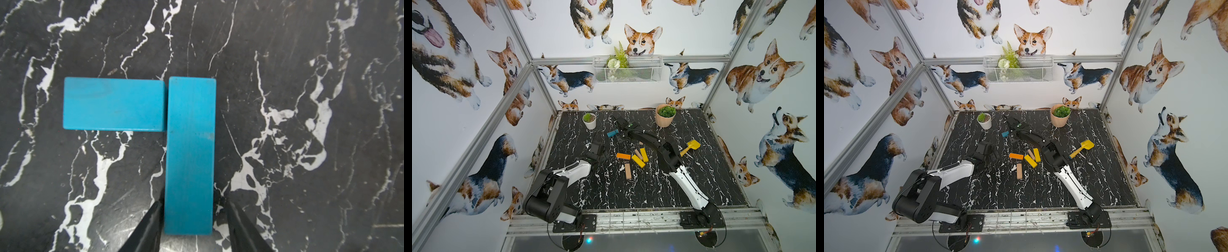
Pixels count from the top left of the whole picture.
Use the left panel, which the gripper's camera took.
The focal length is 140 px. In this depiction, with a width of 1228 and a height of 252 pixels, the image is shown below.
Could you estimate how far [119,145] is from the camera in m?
0.096

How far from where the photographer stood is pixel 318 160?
0.330 ft

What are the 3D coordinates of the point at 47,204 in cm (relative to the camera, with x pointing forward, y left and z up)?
(9.4, 9.9, -4.8)

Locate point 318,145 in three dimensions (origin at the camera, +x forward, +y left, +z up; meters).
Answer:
(0.101, -0.087, -0.012)

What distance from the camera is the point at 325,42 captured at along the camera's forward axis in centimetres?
10.4

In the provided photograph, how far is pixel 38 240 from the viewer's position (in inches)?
3.65

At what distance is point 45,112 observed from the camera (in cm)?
9.5

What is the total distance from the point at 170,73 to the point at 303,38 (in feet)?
0.324

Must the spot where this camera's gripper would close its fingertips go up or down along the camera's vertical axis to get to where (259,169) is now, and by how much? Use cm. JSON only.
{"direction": "up", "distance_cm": 2.3}

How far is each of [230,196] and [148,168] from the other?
5.9 centimetres

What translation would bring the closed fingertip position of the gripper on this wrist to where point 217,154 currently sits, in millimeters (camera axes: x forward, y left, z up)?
(3, -14, 33)

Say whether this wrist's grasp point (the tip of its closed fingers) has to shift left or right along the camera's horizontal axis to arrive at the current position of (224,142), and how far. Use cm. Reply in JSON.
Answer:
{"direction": "right", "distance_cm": 1.9}

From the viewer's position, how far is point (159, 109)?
8.3cm

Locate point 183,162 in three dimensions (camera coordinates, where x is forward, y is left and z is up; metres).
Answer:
(0.080, 0.007, -0.018)

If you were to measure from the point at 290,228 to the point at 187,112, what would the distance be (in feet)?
0.341

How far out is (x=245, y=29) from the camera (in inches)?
4.01

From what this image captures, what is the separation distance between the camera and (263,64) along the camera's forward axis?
101 millimetres

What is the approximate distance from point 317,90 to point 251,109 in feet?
0.168

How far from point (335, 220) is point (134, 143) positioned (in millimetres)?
150

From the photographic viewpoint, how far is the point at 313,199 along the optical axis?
0.327ft

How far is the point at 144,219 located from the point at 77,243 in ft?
0.200

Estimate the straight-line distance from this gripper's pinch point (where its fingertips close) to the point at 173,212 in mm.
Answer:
22
